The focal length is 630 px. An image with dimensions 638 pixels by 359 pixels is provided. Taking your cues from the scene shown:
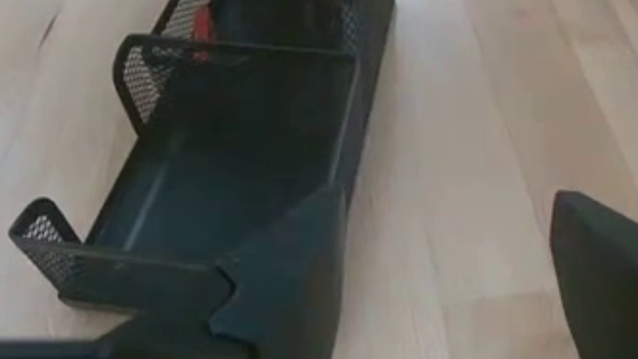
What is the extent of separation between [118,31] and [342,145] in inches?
7.48

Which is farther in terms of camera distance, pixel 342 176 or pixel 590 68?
pixel 590 68

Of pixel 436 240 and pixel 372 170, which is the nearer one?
pixel 436 240

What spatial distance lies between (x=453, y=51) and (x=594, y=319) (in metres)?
0.256

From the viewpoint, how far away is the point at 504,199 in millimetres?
266

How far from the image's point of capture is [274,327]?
0.065 metres

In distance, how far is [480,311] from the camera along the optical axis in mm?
237

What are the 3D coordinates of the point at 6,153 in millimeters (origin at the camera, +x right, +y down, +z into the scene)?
(-148, -13, 316)

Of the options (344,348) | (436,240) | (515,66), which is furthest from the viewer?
(515,66)

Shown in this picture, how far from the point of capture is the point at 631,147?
274 mm

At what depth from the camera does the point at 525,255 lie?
24.9 cm

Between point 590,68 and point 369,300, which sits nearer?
point 369,300

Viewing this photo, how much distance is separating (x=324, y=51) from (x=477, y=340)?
0.129 meters

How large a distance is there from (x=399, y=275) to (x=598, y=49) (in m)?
0.169

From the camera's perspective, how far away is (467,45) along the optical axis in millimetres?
327

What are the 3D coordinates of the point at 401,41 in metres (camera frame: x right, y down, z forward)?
(0.045, -0.075, 0.334)

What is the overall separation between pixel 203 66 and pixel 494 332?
0.167 meters

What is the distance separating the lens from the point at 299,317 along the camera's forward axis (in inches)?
2.99

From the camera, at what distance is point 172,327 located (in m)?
0.064

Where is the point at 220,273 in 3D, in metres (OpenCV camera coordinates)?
(-0.011, 0.011, 0.077)

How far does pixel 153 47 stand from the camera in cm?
28.2

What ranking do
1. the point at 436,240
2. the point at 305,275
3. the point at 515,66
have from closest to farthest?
the point at 305,275
the point at 436,240
the point at 515,66

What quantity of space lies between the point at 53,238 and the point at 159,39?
0.097 meters
